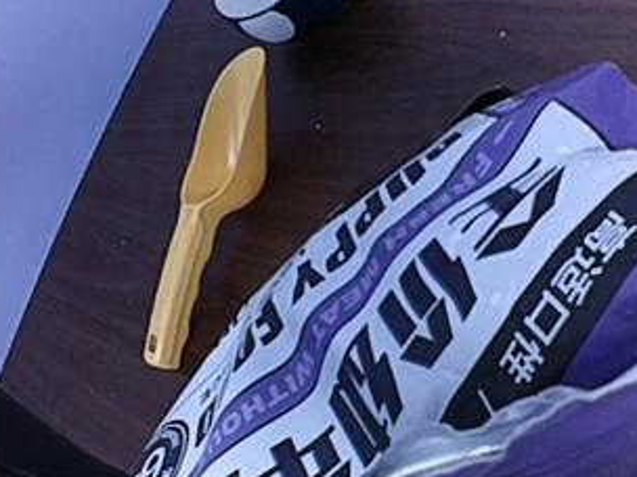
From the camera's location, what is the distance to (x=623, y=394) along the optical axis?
0.087 m

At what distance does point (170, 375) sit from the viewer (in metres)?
0.483

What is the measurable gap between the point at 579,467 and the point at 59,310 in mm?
567

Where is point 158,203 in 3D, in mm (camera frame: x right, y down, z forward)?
(-130, -27, 570)

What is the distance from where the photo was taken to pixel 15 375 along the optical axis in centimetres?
60.4

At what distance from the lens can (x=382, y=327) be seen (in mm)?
166

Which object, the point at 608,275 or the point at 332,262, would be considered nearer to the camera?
the point at 608,275

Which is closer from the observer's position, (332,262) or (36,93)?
(332,262)

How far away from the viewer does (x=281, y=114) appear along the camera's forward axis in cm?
52.1

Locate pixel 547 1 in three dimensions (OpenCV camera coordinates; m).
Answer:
(0.145, -0.149, 0.416)

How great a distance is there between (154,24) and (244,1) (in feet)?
0.961

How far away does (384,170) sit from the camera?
0.441 meters

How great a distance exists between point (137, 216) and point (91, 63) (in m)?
0.224

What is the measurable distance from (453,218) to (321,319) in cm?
4.9

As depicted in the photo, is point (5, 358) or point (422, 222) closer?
point (422, 222)

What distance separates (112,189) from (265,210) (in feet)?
0.656

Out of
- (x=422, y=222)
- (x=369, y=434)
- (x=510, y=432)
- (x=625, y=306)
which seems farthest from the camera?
(x=422, y=222)

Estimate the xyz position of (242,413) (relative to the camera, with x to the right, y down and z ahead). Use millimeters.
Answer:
(-21, 49, 195)

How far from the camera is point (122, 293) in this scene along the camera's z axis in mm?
552

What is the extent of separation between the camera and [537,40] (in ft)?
1.341

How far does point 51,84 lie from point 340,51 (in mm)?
333

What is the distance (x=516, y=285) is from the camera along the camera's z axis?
0.135m

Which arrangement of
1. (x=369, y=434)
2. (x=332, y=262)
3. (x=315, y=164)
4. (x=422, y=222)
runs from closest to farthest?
1. (x=369, y=434)
2. (x=422, y=222)
3. (x=332, y=262)
4. (x=315, y=164)
